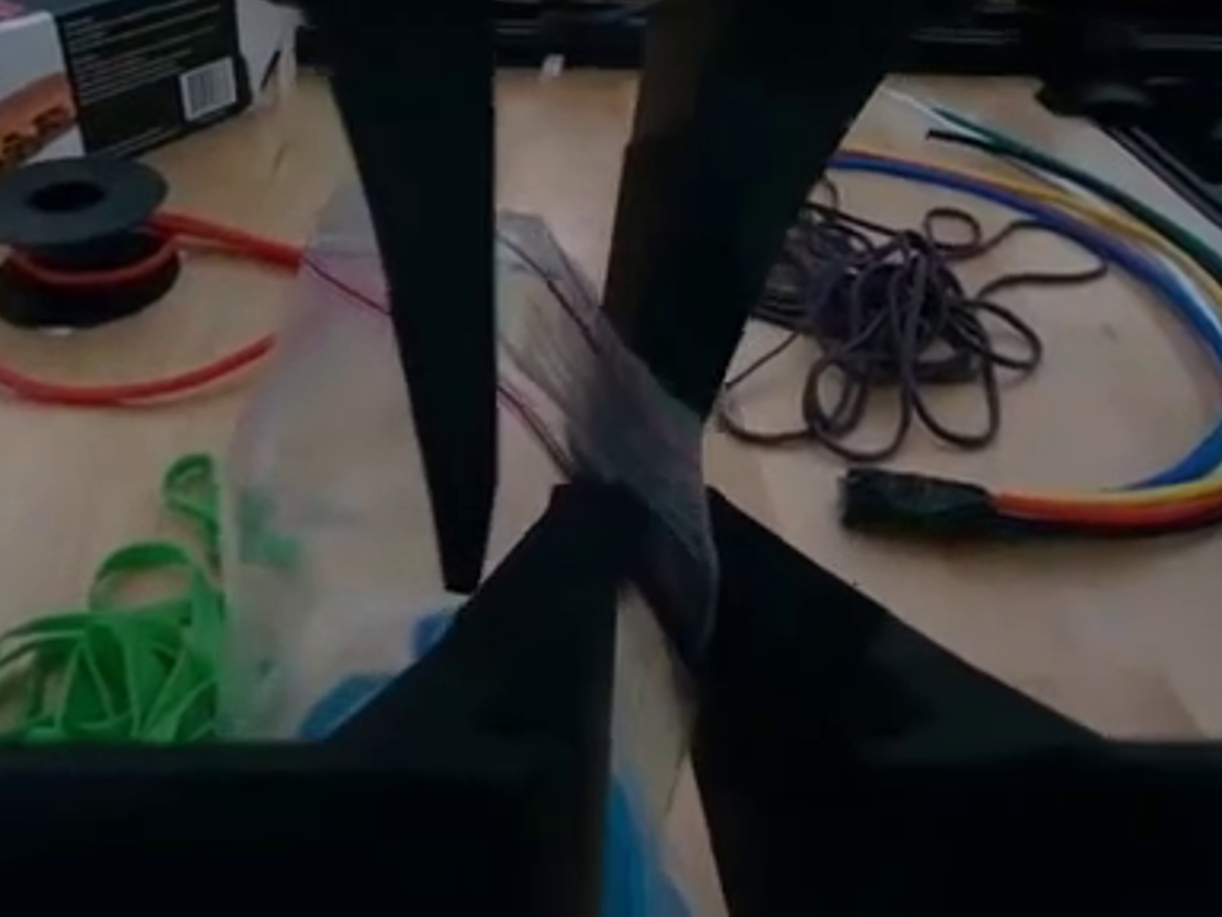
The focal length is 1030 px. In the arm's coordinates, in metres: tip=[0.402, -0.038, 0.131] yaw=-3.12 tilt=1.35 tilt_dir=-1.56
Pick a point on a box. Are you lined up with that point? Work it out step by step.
Box: pixel (77, 58)
Going straight down, the gripper lands at: (649, 532)
Error right in the picture: about -0.202 m
Error up in the picture: about 0.335 m
Picture right, in the arm's axes = (cos(yaw), sin(yaw)) = (cos(-3.12), sin(-3.12)) = (-1.000, -0.022)
Picture up, in the arm's axes = (-sin(yaw), cos(yaw)) = (0.022, -1.000)
Move = error right * picture right + error up * picture up = -0.202 * (-1.000, -0.022) + 0.335 * (0.022, -1.000) = (0.209, -0.331) m
Target = tip + move = (0.402, -0.038) + (0.209, -0.331) = (0.611, -0.369) m
Length of the move = sqrt(0.209^2 + (-0.331)^2) = 0.391 m
Lined up (within 0.02 m)? 0.391 >= 0.02, so no
